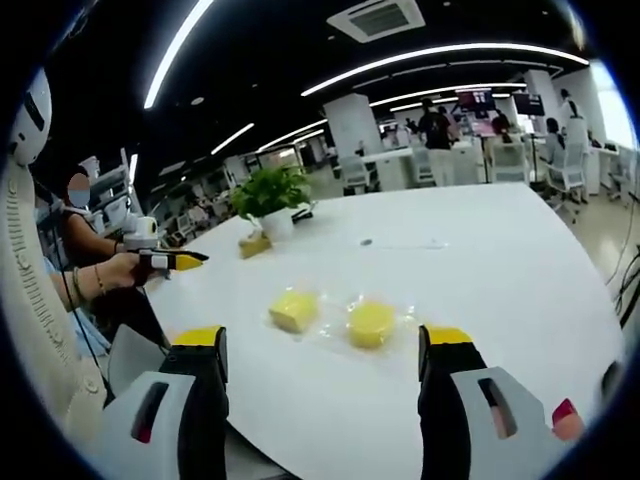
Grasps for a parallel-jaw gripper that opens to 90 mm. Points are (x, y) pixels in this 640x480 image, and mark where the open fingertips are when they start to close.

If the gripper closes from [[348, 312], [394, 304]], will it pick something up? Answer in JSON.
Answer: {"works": false, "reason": "slips"}

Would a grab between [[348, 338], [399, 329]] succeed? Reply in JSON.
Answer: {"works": true}

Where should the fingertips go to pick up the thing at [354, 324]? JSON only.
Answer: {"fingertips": [[347, 333], [397, 321]]}

